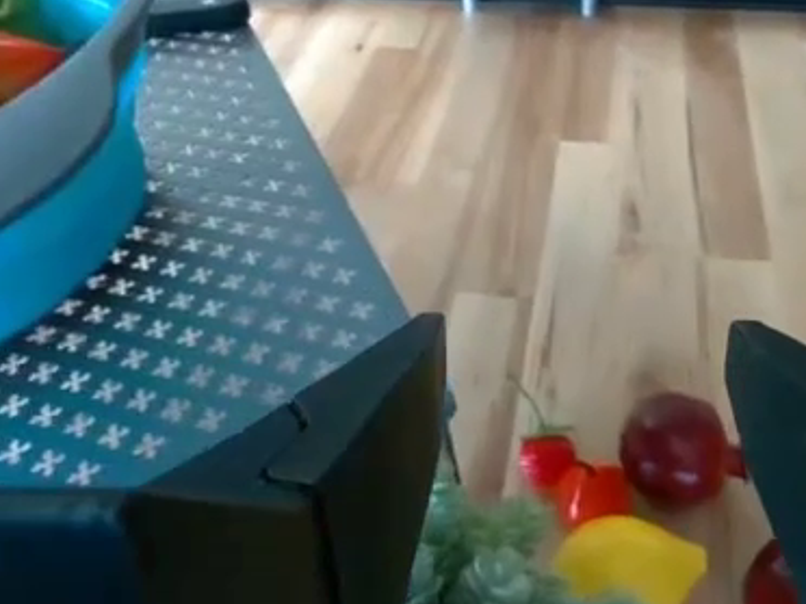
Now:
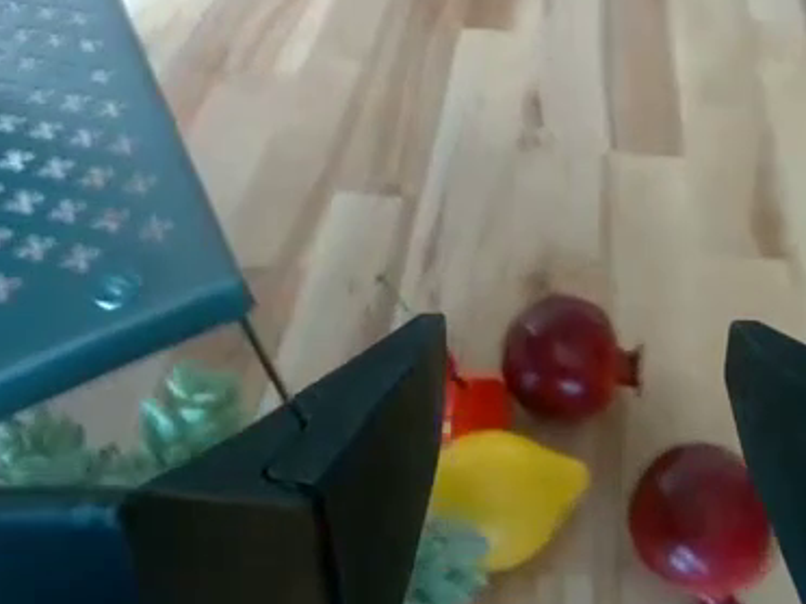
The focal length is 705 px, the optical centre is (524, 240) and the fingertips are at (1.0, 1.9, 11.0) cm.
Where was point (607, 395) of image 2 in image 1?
[719, 484]
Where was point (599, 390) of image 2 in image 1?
[711, 480]
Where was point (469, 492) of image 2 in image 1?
[598, 570]
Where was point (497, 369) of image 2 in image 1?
[616, 457]
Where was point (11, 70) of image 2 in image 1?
[235, 189]
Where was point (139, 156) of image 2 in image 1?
[340, 254]
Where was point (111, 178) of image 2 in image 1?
[322, 271]
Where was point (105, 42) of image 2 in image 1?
[301, 162]
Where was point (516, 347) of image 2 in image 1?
[633, 438]
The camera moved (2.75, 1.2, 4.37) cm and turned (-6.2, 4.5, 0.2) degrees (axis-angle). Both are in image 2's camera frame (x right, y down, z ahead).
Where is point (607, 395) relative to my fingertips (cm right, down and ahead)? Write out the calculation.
Match in image 1: (719, 484)
Lens distortion: small
Without the rotation = (719, 484) rotated by (6.2, -4.5, -0.2) degrees = (656, 397)
Shift in x = 656 - 607 = 49 px
Pixels from centre = 656 - 524 = 132 px
Depth = (focal length * move right - pixels from centre * move ahead) / shift = (705 * 2.75 - 132 * 4.37) / 49 = (1938.75 - 576.84) / 49 = 1361.91 / 49 = 27.8 cm
Right of the camera = (x - centre x) * depth / focal length = (607 - 524) * 27.8 / 705 = 3.3 cm
Down from the camera = (y - centre y) * depth / focal length = (395 - 240) * 27.8 / 705 = 6.1 cm
From the fingertips = (right, down, depth) - fingertips = (3.3, 6.1, 27.8) - (1.0, 1.9, 11.0) = (2.3, 4.2, 16.8) cm
Between the fingers? no
